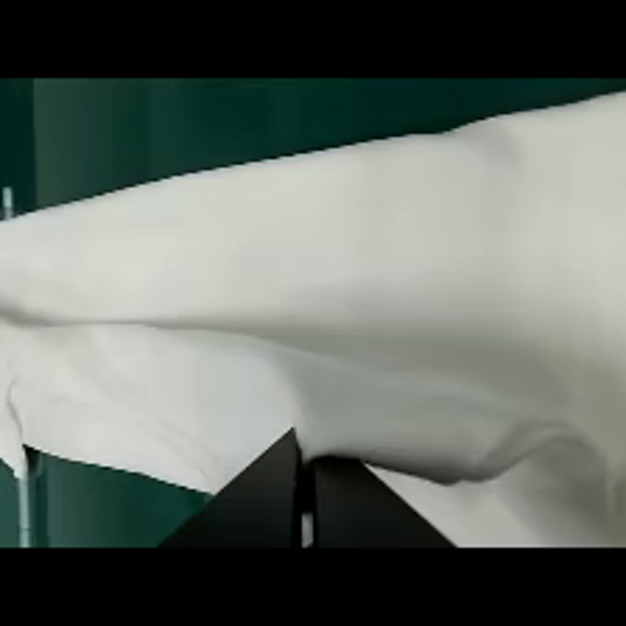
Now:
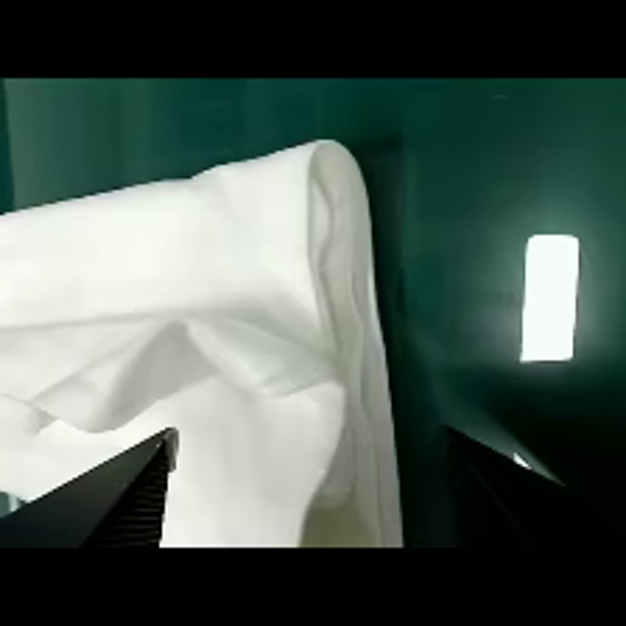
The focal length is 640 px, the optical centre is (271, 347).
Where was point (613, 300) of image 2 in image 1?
out of view
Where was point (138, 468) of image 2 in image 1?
on the gripper
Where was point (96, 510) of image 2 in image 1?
on the gripper
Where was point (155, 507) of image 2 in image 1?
on the gripper
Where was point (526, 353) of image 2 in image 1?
out of view
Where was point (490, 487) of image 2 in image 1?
on the gripper
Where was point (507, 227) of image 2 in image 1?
out of view
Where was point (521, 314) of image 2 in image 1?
out of view
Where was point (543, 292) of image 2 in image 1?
out of view
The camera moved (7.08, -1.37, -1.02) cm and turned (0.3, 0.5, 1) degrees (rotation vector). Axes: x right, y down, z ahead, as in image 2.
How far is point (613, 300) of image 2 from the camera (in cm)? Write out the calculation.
Same point in image 1: out of view, so can't triangulate
Depth by eye ≈ 15.4 cm
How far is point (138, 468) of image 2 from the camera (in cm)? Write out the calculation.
Same point in image 1: it moves with the camera, so can't triangulate
Depth by eye ≈ 14.3 cm
